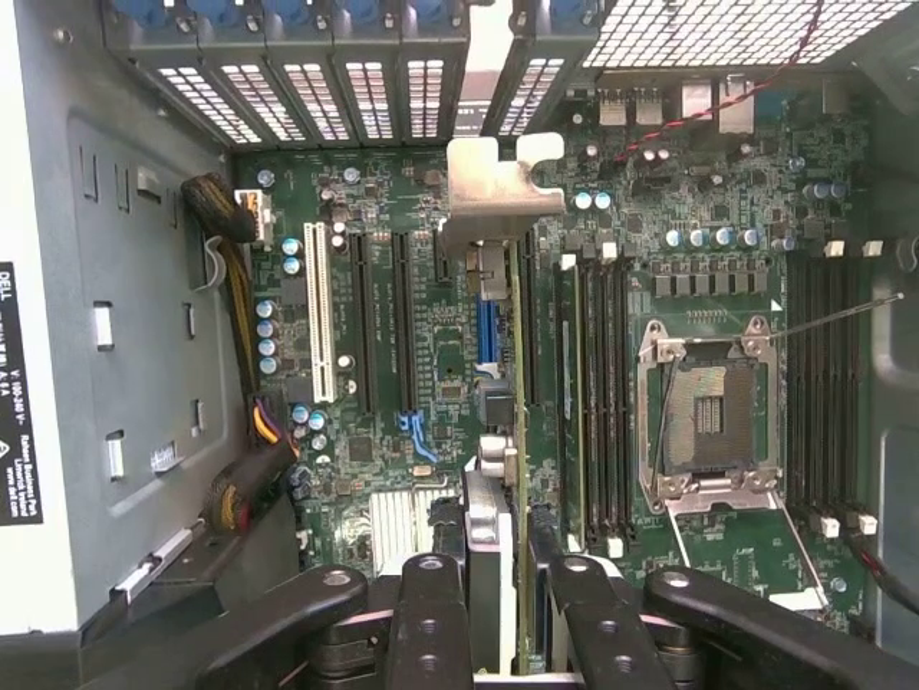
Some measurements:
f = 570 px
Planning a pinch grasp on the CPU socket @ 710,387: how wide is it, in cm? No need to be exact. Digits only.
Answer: 8
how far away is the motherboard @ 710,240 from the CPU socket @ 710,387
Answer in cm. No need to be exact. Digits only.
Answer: 8
